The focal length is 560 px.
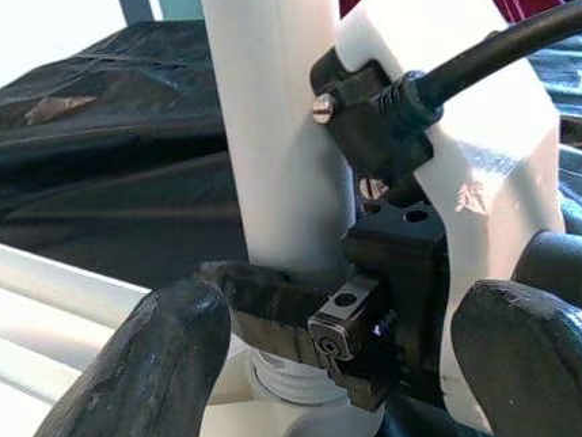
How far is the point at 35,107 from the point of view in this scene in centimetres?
51.9

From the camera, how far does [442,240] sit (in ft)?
0.436

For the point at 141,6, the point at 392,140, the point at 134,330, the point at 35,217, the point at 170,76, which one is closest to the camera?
the point at 134,330

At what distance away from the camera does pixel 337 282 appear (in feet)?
0.572

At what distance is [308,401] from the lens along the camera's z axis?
188 mm

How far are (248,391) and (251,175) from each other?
8.9 centimetres

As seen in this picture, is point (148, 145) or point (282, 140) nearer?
point (282, 140)

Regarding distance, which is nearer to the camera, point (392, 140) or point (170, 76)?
point (392, 140)

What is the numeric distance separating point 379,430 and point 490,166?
0.421 feet

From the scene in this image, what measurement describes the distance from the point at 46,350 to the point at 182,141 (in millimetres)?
185

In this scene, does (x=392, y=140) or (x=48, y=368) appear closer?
(x=392, y=140)

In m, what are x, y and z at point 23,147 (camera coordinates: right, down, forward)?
(-0.185, -0.049, 0.387)

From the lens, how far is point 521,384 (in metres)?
0.080

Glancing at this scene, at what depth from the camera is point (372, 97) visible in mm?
122

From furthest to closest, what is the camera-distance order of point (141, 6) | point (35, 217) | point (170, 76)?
point (141, 6)
point (170, 76)
point (35, 217)

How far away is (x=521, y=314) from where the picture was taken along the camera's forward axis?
7.8 centimetres

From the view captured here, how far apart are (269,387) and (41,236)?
0.697 feet

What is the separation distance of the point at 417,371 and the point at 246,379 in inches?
3.12

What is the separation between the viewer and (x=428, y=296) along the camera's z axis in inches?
5.34

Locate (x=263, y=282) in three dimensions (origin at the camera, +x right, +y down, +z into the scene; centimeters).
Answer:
(-0.9, 2.0, 17.2)

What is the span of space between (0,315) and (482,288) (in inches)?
9.80

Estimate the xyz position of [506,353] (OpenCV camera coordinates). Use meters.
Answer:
(0.033, 0.021, 0.084)

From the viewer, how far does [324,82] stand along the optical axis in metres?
0.136
